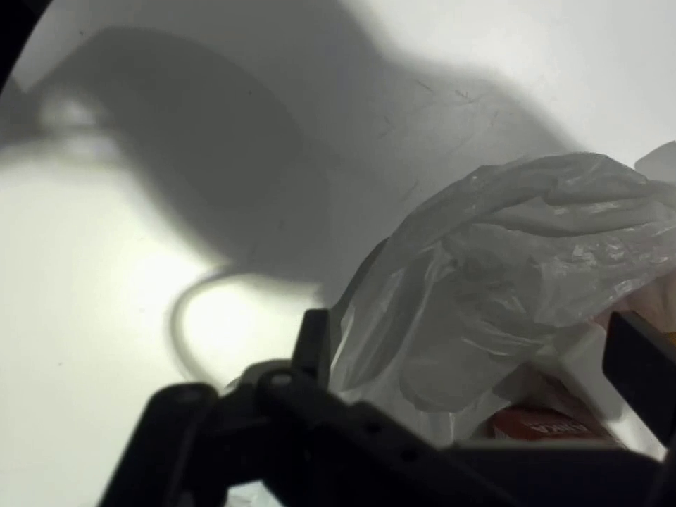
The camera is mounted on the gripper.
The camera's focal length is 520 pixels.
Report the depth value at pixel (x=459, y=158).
About 31.9 cm.

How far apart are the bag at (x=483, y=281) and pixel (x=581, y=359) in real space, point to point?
About 7.0 cm.

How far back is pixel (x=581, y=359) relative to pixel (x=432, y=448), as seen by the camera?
About 17.7 cm.

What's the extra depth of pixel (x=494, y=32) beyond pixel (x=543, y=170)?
About 6.1 cm.

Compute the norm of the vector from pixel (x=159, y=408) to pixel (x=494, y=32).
About 30.6 cm.

